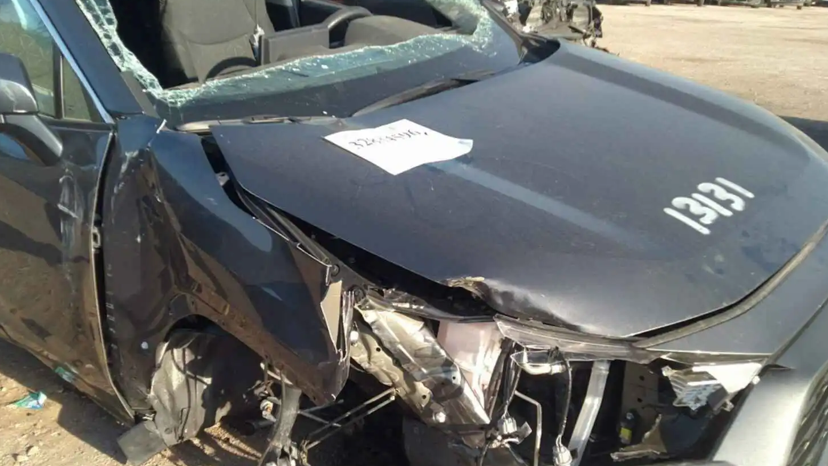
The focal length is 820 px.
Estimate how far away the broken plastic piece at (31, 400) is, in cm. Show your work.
Edges: (11, 403), (45, 403)
Actual size ~ 13.6 cm
Size in pixels = 45 - 11 = 34 px
Distance = focal length * actual size / size in pixels = 820 * 13.6 / 34 = 328.0 cm
